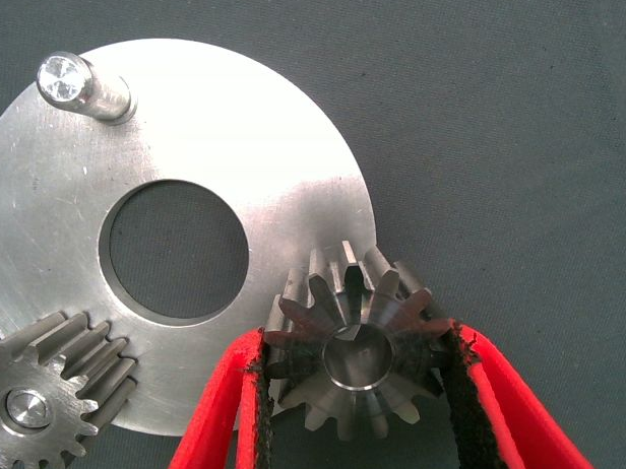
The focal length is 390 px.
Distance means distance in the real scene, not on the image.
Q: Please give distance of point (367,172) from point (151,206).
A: My estimate is 7.6 cm.
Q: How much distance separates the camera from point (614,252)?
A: Approximately 14.3 cm.
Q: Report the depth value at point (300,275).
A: It's roughly 12.4 cm from the lens.
